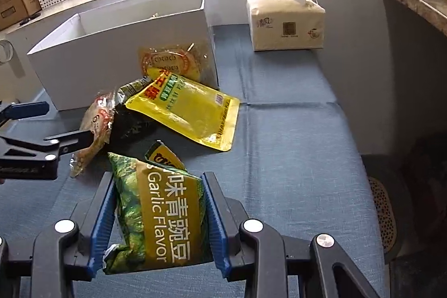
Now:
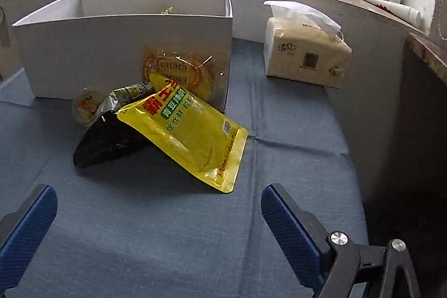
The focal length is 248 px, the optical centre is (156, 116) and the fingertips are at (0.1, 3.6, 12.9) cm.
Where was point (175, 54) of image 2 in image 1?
[164, 49]
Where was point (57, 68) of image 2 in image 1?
[72, 82]
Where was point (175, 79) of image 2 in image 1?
[168, 68]
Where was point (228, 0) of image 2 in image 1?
out of view
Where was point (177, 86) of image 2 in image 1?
[169, 73]
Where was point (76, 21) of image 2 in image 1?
[81, 40]
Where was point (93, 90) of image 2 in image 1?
[105, 92]
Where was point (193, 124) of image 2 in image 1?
[188, 100]
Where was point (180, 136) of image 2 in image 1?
[179, 112]
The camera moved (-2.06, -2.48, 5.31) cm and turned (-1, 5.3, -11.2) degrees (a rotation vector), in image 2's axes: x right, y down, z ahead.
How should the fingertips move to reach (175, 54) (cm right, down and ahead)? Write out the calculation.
Same point in image 1: (164, 49)
Lens distortion: small
Without the rotation = (164, 49) rotated by (1, -5.3, 11.2) degrees = (155, 45)
Disparity in x = 155 - 175 = -20 px
Pixels from centre = 155 - 156 = -1 px
Depth = (focal length * move right - pixels from centre * move ahead) / disparity = (248 * (-2.06) - (-1) * 5.31) / (-20) = (-510.88 - (-5.31)) / (-20) = -505.57 / (-20) = 25.3 cm
Right of the camera = (x - centre x) * depth / focal length = (175 - 156) * 25.3 / 248 = 1.9 cm
Down from the camera = (y - centre y) * depth / focal length = (54 - 116) * 25.3 / 248 = -6.3 cm
Offset = (right, down, depth) - fingertips = (1.9, -6.3, 25.3) - (0.1, 3.6, 12.9) = (1.8, -9.9, 12.4) cm
Between the fingers? no
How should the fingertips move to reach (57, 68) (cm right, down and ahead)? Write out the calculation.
Same point in image 1: (72, 82)
Lens distortion: small
Without the rotation = (72, 82) rotated by (1, -5.3, 11.2) degrees = (54, 58)
Disparity in y = 58 - 68 = -10 px
Pixels from centre = 58 - 116 = -58 px
Depth = (focal length * move down - pixels from centre * move ahead) / disparity = (248 * (-2.48) - (-58) * 5.31) / (-10) = (-615.04 - (-307.98)) / (-10) = -307.06 / (-10) = 30.7 cm
Right of the camera ≈ -13.1 cm
Down from the camera ≈ -6.4 cm
Offset = (right, down, depth) - fingertips = (-13.1, -6.4, 30.7) - (0.1, 3.6, 12.9) = (-13.2, -10.0, 17.8) cm
Between the fingers? no
